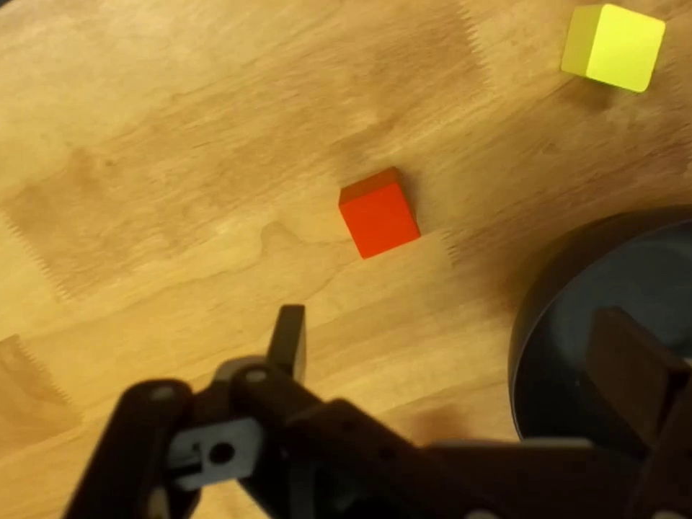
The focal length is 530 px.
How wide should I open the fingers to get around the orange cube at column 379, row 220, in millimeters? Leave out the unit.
33
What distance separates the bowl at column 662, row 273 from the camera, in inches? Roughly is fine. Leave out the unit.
12
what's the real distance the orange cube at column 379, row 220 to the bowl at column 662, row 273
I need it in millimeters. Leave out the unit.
167
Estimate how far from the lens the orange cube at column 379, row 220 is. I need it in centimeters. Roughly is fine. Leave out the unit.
26
